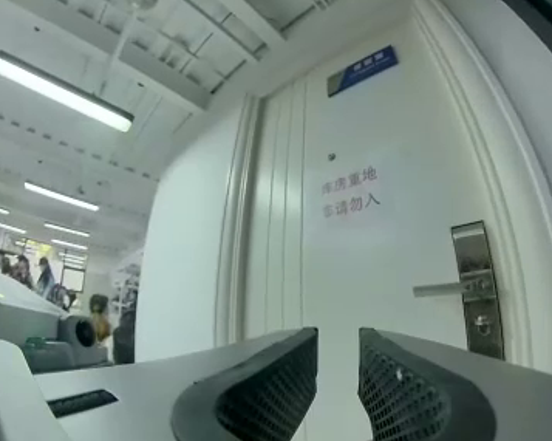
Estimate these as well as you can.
### In this picture, how far from the camera is the point at x=302, y=297?
[a] 268.2 cm [b] 31.4 cm [c] 131.2 cm [d] 64.1 cm
d

### In this picture, how far from the camera is the point at x=395, y=225?
[a] 81.8 cm [b] 50.6 cm [c] 132.2 cm
b

### In this picture, how far from the camera is the point at x=374, y=3?
[a] 24.7 cm [b] 148.0 cm [c] 44.9 cm [d] 81.5 cm
d

### In this picture, how far from the camera is the point at x=357, y=150?
[a] 635.3 cm [b] 297.5 cm [c] 139.3 cm [d] 65.2 cm
d

### In this picture, how far from the camera is the point at x=489, y=58?
[a] 23.6 cm [b] 37.9 cm
b

### In this picture, how far from the camera is the point at x=283, y=206?
[a] 143.9 cm [b] 81.1 cm
b

### What is the distance between the camera and the point at x=333, y=420?
[a] 46.4 cm [b] 101.6 cm
a

